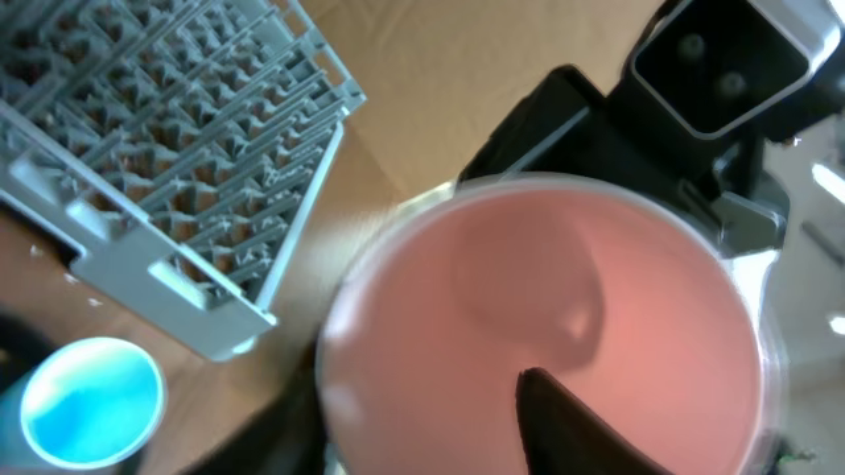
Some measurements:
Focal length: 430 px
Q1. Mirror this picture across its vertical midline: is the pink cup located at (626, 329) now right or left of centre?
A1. Left

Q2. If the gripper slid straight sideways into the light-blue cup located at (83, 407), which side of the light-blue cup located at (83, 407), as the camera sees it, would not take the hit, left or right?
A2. Left

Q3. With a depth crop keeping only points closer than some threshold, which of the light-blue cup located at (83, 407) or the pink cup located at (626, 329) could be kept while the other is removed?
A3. The pink cup

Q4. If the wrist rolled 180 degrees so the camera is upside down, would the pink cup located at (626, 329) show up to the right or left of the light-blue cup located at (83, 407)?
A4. Left

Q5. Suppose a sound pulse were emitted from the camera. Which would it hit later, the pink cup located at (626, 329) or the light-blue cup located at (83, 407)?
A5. The light-blue cup

